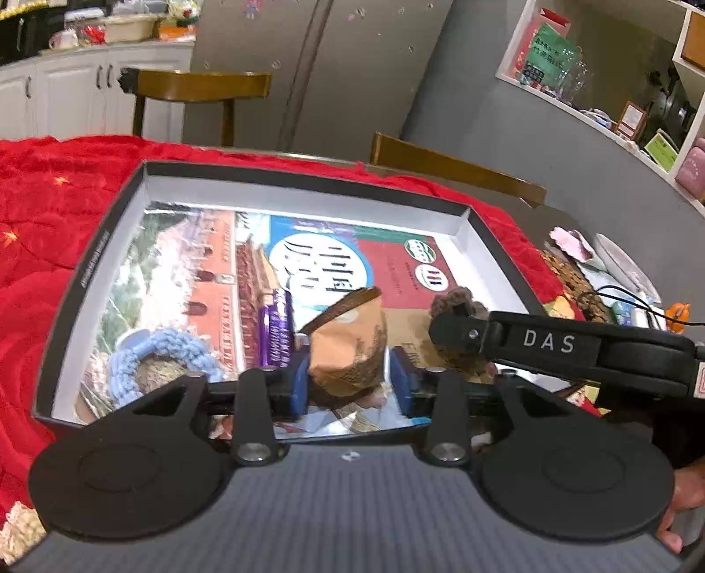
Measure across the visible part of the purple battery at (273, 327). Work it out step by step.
Actual size ≈ 2.0 cm
Edge pixels: (259, 328), (292, 327)
Apparent size = √((292 − 259)² + (328 − 327)²) = 33 px
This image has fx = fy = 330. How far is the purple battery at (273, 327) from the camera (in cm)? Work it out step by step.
Distance from the camera = focal length × actual size / apparent size = 330 × 2.0 / 33 = 20.0 cm
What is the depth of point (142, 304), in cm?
17.3
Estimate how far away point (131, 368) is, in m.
0.126
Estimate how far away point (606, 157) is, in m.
0.640
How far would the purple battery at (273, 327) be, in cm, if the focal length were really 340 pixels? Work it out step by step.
Distance from the camera = focal length × actual size / apparent size = 340 × 2.0 / 33 = 20.6 cm
